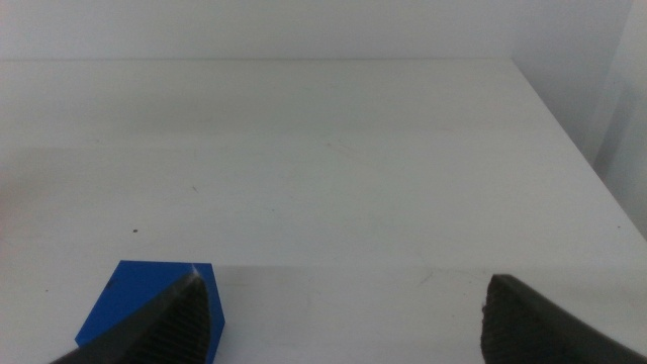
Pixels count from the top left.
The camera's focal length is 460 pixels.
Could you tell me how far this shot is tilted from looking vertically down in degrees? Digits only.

54

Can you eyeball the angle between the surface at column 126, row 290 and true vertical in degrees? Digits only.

82

